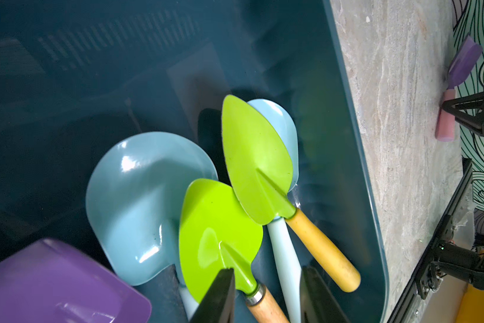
[request] Can you tell me if the yellow handle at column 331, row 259 is too wide for a gripper that opens to 50 mm?
[reply] no
[request] Does sliding the yellow handle across to the pale blue shovel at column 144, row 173 bring it closer to the camera or take it farther from the camera?
[reply] closer
[request] For a robot that picked up the pale blue shovel, which way would it carry it to reach the yellow handle, left or right in the frame?
[reply] right
[request] relative to the pale blue shovel, is the yellow handle down or up in the photo
[reply] down
